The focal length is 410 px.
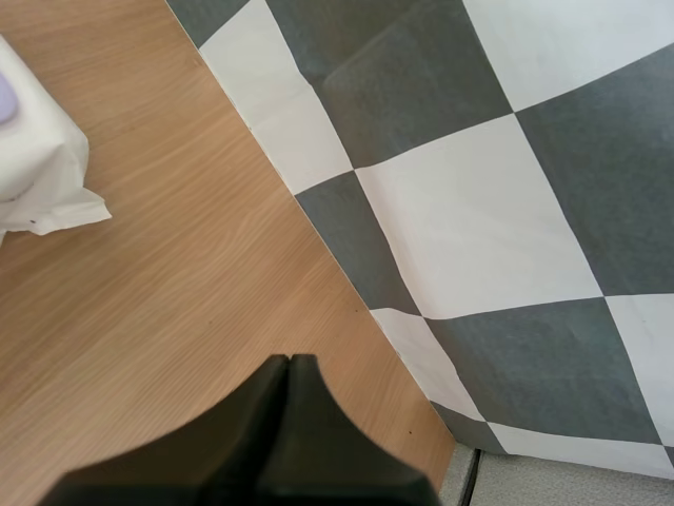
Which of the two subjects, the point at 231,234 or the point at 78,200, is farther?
the point at 231,234

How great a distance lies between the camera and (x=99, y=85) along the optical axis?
0.979ft

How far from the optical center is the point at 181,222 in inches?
12.93

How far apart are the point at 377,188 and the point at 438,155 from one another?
0.072 m

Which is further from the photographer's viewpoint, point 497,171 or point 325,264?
point 325,264

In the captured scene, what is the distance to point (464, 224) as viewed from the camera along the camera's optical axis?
310mm

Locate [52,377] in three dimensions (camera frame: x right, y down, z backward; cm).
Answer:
(-17.8, 7.5, -25.1)

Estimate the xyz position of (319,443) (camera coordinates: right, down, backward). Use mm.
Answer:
(-3, 30, -65)

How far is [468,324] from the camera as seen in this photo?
375mm

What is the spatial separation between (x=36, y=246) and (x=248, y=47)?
22.3 cm

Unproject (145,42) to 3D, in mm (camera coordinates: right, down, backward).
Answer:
(-158, -176, -330)

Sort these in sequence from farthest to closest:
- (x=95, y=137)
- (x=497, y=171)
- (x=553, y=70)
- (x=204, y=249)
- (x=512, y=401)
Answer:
(x=512, y=401), (x=204, y=249), (x=95, y=137), (x=497, y=171), (x=553, y=70)

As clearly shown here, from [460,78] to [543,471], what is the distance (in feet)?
1.468

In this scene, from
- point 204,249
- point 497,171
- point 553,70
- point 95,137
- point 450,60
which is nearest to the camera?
point 553,70

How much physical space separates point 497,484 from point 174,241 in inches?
18.12

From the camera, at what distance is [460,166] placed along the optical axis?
279 millimetres

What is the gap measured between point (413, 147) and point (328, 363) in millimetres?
234

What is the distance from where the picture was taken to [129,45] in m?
0.320

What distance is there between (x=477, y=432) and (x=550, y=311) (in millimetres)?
235

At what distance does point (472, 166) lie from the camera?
0.275m

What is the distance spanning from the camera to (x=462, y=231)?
31.6 cm

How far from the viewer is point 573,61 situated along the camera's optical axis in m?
0.205

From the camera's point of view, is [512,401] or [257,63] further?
[512,401]
